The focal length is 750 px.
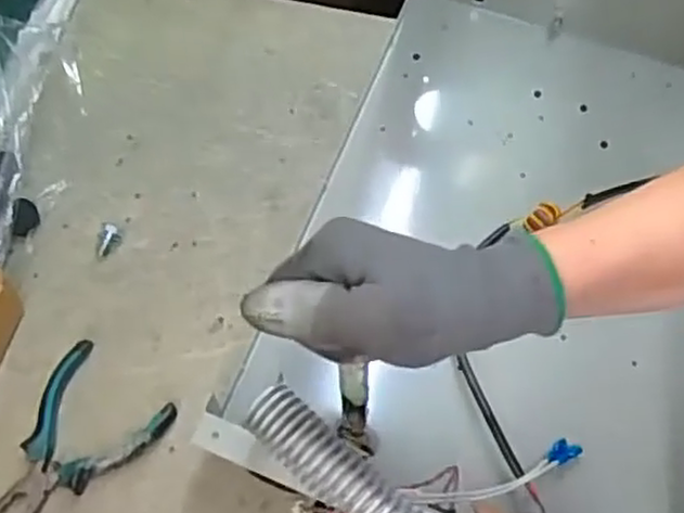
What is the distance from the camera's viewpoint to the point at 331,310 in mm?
310

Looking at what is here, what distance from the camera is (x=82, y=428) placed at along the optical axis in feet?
1.771

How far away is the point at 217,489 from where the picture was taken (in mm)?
532

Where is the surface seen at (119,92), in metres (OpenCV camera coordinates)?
(-0.200, -0.147, 0.660)

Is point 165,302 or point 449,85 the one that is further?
point 449,85

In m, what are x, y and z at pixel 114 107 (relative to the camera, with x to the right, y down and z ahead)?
(-0.202, -0.132, 0.651)

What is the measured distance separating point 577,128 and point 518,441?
269mm

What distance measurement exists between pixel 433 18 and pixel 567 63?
0.125 m

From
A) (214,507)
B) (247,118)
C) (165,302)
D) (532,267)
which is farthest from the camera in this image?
(247,118)

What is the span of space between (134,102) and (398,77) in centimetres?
23.5

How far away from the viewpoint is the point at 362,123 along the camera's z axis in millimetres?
634

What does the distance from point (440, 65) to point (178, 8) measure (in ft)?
0.842

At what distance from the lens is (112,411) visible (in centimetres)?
54.8

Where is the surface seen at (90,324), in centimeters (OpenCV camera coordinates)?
(-19.6, 5.3, 57.6)

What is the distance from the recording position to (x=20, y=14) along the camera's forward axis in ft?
2.315

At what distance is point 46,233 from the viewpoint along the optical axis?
60.3 cm

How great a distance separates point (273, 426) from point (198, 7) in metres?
0.462

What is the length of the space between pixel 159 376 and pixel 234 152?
205mm

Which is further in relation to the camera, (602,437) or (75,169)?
(75,169)

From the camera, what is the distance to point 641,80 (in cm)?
66.4

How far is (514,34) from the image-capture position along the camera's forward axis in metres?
0.686

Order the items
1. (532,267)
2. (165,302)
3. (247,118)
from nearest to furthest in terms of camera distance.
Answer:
(532,267) < (165,302) < (247,118)

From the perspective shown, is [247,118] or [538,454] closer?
[538,454]
